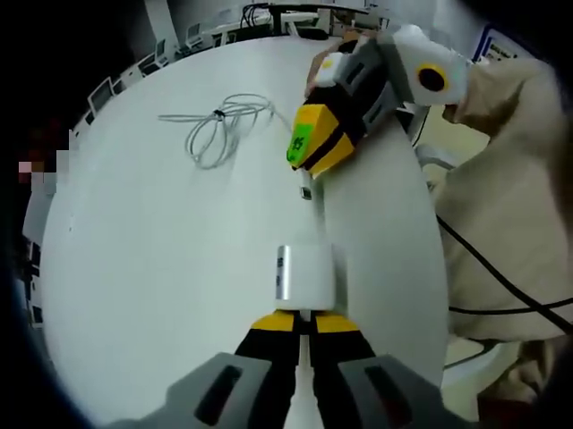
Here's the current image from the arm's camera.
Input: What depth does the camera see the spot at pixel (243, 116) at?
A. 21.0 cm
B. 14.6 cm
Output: A.
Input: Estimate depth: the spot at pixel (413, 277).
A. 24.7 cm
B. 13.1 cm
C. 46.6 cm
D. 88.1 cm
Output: B.
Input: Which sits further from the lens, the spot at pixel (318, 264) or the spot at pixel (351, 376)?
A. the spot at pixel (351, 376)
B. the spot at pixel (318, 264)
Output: B.
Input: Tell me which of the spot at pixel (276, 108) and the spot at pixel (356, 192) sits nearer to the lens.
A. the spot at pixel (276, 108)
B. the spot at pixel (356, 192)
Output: B.
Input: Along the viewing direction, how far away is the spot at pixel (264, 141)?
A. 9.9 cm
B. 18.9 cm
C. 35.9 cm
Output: B.
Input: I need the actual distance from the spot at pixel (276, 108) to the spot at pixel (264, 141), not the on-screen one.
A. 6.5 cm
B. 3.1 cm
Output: A.
